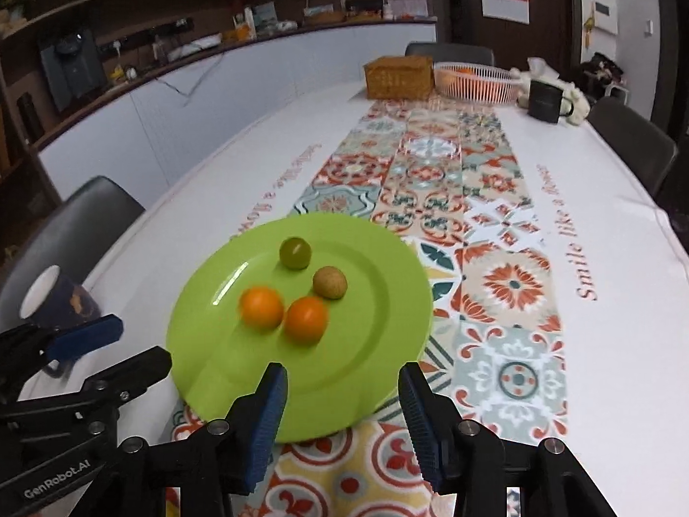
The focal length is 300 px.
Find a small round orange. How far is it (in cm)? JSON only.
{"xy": [260, 306], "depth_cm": 21.4}
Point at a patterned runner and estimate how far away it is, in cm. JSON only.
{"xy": [432, 171], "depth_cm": 37.1}
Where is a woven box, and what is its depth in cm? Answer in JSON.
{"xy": [391, 78], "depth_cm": 58.9}
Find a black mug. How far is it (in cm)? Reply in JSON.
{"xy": [543, 96], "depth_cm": 46.7}
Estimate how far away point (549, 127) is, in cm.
48.8
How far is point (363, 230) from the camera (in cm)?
27.4
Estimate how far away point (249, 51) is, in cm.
110.2
